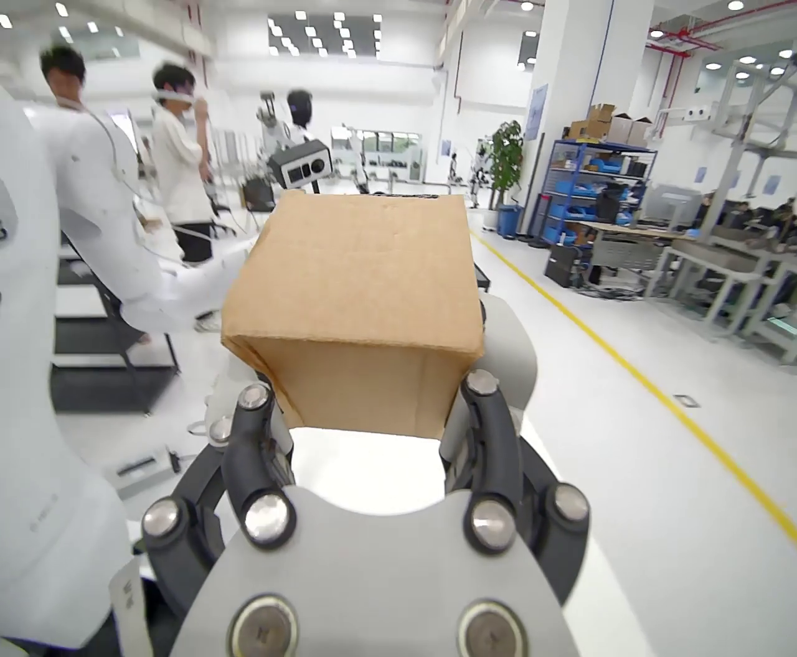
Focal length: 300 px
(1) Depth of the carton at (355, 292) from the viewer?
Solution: around 93 mm
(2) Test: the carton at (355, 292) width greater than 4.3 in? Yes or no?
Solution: no
